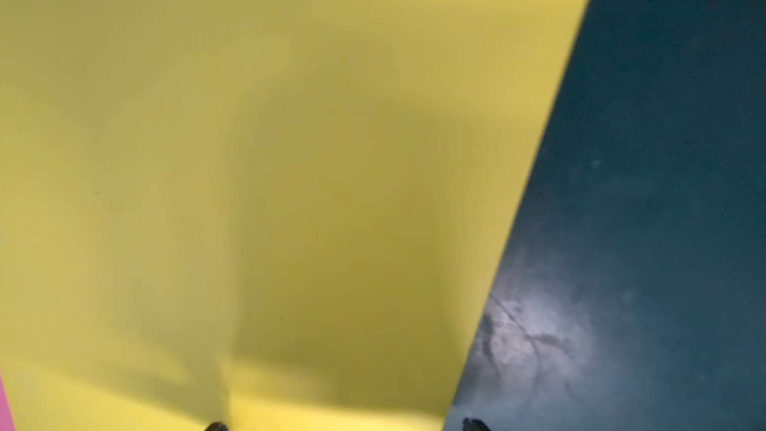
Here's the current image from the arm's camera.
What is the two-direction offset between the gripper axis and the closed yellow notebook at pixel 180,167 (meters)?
0.042 m to the left, 0.062 m up
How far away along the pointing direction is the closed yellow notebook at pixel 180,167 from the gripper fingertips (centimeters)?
~2.1 cm
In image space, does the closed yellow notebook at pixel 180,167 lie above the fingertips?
yes
